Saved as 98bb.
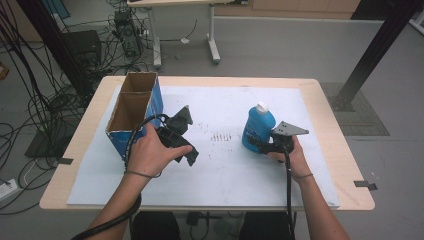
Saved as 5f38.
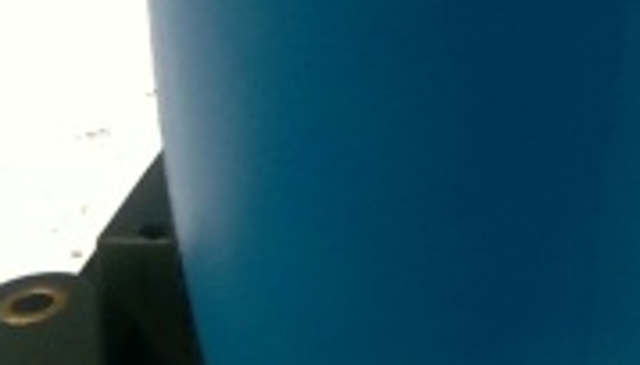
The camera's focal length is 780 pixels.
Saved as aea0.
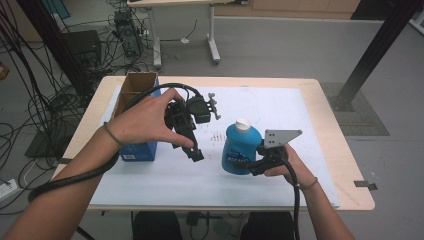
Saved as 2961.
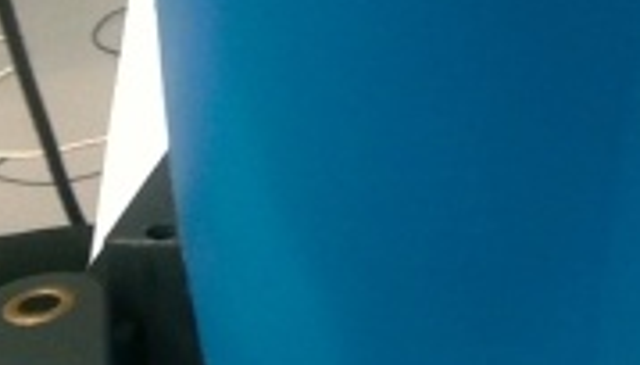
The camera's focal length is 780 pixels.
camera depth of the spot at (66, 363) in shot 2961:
2.7 inches
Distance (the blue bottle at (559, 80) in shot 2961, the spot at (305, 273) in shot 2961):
0.9 inches
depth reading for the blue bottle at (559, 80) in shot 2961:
1.7 inches
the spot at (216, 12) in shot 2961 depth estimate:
2.0 inches
